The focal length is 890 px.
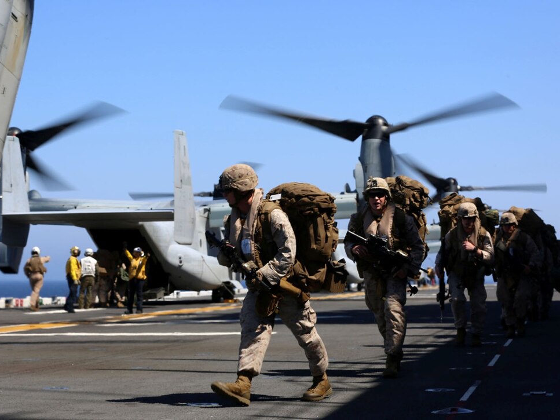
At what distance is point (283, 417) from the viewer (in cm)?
619

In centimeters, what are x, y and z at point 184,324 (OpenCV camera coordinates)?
(-192, 230, 1795)

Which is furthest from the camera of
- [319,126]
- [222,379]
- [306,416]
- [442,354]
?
[319,126]

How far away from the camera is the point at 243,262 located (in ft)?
22.3

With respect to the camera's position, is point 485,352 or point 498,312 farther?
point 498,312

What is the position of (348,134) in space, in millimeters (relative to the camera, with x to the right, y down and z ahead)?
(2017, -2204, 26158)

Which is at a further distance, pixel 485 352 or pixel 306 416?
pixel 485 352

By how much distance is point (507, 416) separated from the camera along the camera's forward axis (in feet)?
20.0

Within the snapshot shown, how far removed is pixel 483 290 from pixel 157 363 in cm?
457

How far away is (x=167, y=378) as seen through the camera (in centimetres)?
880

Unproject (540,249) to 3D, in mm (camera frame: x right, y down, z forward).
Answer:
(4747, 728, 16305)

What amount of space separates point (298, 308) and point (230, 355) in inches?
173

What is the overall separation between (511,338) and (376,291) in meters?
5.21

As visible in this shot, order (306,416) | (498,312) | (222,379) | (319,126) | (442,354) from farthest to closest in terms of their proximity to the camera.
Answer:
(319,126), (498,312), (442,354), (222,379), (306,416)

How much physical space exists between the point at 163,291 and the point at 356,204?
7.12 meters

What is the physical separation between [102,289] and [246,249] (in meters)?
21.8

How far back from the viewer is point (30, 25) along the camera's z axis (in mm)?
14600

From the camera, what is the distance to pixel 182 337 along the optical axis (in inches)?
566

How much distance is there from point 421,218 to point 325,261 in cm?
278

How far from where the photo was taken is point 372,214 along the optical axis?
895 cm

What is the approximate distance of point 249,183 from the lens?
6.84 metres

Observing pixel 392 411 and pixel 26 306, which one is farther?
pixel 26 306

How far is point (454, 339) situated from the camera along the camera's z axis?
510 inches
